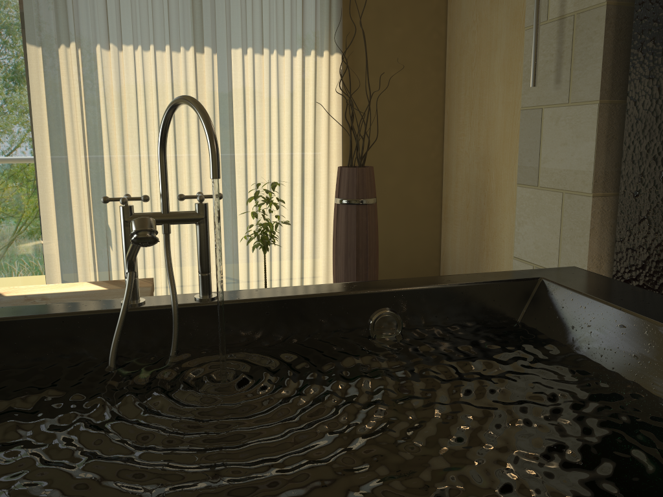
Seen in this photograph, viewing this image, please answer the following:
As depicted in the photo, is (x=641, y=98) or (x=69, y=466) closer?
(x=69, y=466)

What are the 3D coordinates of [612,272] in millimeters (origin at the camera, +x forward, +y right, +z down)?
(2024, 990, 114)

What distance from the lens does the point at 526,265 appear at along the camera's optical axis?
7.72 ft

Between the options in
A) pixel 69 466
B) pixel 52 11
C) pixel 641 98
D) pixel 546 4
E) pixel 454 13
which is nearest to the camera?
pixel 69 466

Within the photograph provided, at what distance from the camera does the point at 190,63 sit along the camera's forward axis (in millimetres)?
3264

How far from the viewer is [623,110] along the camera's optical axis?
1925 mm

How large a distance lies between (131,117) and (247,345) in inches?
90.7

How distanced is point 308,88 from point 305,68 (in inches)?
4.6

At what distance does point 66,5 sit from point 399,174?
2.14 m

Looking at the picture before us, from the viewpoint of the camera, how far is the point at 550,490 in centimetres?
80

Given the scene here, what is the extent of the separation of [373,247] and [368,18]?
4.96ft

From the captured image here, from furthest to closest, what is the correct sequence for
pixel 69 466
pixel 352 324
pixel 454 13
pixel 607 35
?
pixel 454 13 → pixel 607 35 → pixel 352 324 → pixel 69 466

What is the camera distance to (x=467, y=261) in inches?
139

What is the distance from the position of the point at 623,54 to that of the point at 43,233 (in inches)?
117

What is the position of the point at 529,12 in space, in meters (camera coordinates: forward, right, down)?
(2.24, 0.77, -0.89)

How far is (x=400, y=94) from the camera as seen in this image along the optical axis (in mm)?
3645

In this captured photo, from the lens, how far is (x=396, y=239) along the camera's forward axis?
3.81 m

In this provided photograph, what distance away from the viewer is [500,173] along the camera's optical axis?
10.2 ft

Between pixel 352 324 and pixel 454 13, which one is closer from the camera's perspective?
pixel 352 324

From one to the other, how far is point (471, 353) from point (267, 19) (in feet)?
8.65

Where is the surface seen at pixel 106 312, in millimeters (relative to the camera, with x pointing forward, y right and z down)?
(1267, -496, 161)

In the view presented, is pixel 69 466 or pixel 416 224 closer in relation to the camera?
pixel 69 466

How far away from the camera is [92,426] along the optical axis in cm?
99
